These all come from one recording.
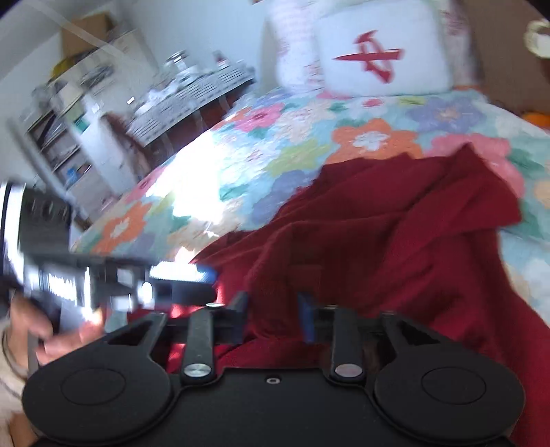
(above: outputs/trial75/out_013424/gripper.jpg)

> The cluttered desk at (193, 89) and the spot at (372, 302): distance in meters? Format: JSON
{"result_m": 1.31}
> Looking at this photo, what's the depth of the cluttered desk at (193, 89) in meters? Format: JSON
{"result_m": 1.10}
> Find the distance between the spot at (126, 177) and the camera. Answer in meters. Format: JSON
{"result_m": 1.74}
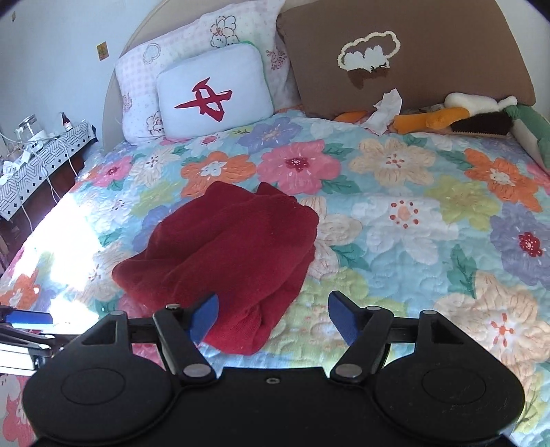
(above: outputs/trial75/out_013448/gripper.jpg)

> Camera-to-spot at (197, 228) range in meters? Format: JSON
{"result_m": 0.29}
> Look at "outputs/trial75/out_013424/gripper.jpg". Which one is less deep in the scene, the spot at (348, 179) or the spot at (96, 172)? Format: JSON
{"result": "spot at (348, 179)"}
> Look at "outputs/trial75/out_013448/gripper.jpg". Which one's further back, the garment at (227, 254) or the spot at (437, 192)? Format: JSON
{"result": "spot at (437, 192)"}
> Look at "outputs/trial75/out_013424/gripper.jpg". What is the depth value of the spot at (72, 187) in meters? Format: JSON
{"result_m": 2.19}
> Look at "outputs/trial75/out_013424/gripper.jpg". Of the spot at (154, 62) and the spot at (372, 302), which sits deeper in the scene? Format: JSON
{"result": "spot at (154, 62)"}
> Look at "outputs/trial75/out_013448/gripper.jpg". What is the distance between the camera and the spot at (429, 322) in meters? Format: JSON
{"result_m": 0.08}
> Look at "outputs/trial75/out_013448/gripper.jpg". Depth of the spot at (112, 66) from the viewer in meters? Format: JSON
{"result_m": 0.80}
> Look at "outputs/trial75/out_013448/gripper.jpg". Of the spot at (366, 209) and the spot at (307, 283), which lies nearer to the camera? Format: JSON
{"result": "spot at (307, 283)"}
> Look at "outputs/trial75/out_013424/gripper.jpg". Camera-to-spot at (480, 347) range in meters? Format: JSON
{"result_m": 0.13}
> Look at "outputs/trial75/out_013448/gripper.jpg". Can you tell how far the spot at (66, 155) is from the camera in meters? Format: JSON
{"result_m": 0.97}
